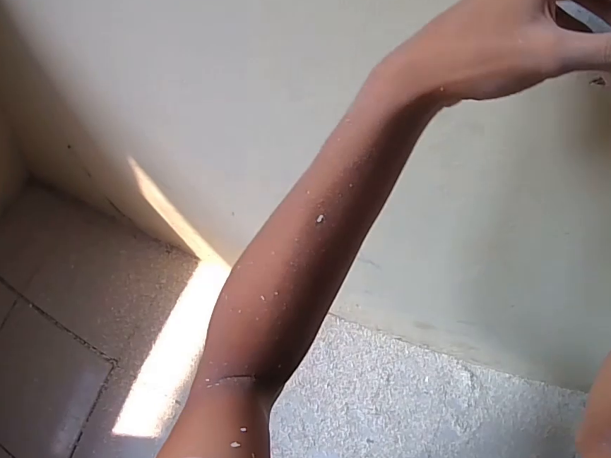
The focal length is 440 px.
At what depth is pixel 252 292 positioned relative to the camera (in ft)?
0.917

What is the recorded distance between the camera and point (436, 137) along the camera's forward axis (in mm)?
408

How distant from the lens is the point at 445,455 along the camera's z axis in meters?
0.702

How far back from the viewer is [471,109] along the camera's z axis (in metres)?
0.367

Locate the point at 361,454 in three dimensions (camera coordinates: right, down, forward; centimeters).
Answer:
(8.3, 40.7, 70.8)

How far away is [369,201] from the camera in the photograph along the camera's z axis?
0.843 feet

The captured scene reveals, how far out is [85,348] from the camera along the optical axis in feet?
2.616

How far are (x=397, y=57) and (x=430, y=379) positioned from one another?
0.717 m

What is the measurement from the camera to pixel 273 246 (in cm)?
27.2

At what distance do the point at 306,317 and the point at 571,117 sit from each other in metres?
0.282

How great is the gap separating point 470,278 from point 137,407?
2.102ft

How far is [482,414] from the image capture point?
741mm

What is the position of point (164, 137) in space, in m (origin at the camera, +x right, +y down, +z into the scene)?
(-0.230, -0.140, 0.662)

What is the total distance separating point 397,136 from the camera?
228 mm

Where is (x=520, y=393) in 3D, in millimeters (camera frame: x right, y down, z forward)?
(417, 343, 761)

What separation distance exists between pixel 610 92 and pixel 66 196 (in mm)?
1070
